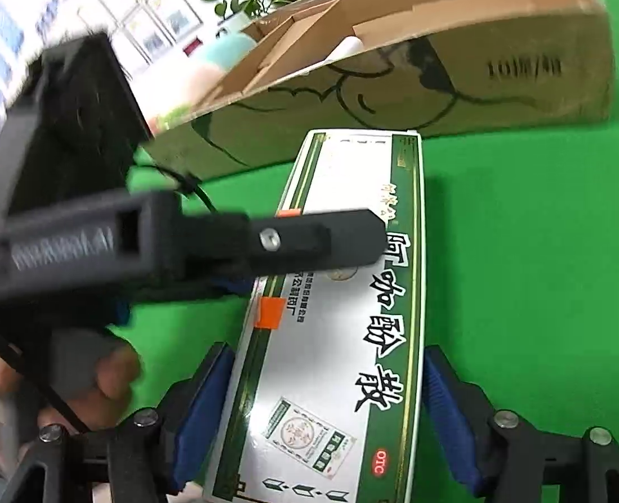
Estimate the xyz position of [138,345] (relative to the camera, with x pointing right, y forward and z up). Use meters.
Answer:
(-0.135, 0.242, -0.073)

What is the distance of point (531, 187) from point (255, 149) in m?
0.21

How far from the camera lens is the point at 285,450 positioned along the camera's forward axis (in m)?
0.09

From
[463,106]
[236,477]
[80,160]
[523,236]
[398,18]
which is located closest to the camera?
[236,477]

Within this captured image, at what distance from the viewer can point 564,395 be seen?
0.10m

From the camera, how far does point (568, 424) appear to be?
0.287 ft

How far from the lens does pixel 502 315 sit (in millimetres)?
127

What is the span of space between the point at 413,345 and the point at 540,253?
0.08 meters

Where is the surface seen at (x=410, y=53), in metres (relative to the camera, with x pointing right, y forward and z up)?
(0.056, 0.168, 0.114)

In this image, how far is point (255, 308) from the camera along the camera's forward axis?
0.395ft

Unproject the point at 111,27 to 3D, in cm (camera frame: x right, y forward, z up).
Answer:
(-114.7, 142.7, 127.9)

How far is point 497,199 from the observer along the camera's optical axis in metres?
0.16

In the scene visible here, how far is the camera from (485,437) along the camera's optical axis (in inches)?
2.64

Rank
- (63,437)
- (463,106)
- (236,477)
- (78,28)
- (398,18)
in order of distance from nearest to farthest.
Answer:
(63,437) → (236,477) → (463,106) → (398,18) → (78,28)

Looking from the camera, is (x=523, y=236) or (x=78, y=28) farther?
(x=78, y=28)

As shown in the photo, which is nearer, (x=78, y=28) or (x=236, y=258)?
(x=236, y=258)

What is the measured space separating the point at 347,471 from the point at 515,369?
0.08 m

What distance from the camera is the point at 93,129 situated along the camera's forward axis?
0.12 meters

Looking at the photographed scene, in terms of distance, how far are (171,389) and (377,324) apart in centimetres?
6.8

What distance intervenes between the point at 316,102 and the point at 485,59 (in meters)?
0.12

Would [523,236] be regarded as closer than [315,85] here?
Yes

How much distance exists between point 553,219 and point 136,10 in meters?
2.00

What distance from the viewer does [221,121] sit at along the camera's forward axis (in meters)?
0.26
